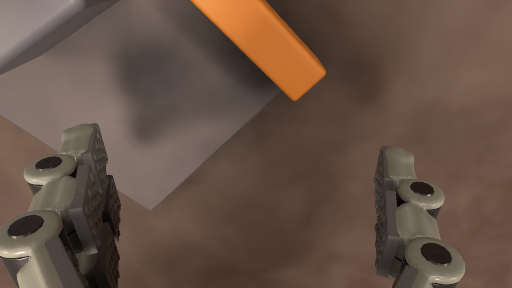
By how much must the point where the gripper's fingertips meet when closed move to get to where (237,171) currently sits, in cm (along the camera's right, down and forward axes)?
(-0.7, 0.8, 6.5)

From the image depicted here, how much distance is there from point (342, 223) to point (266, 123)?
99 mm

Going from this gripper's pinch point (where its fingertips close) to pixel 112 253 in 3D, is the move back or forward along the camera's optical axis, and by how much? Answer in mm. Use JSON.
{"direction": "back", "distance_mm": 28}

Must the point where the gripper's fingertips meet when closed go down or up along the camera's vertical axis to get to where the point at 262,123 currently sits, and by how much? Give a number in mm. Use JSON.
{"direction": "up", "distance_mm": 22}

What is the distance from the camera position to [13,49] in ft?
0.36

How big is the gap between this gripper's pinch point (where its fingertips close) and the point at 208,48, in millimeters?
61

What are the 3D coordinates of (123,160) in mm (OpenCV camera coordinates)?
(-78, 10, 191)

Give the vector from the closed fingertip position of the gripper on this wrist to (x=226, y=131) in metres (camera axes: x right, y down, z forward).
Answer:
(-0.012, -0.017, 0.037)

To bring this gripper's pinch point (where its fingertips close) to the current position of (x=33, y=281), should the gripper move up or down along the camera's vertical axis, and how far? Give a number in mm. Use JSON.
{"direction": "down", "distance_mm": 21}

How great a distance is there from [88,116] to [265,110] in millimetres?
98

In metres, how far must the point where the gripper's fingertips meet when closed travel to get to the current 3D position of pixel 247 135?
0.05

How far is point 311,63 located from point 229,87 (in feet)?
0.16

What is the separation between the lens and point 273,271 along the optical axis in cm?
26.0

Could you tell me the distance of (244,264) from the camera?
256 mm

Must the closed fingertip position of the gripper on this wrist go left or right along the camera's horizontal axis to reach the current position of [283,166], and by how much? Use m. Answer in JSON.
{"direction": "right", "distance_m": 0.023}

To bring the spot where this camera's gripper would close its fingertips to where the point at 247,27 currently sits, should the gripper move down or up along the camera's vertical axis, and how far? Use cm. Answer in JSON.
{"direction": "up", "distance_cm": 5.7}

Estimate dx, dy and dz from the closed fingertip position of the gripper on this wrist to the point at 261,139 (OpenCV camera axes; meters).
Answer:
(0.008, -0.012, 0.054)

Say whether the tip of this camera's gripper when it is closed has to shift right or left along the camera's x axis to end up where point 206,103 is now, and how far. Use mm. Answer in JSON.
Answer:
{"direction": "left", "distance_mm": 21}

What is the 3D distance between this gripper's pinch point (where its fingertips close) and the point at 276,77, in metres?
0.04

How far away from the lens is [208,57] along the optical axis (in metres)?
0.16
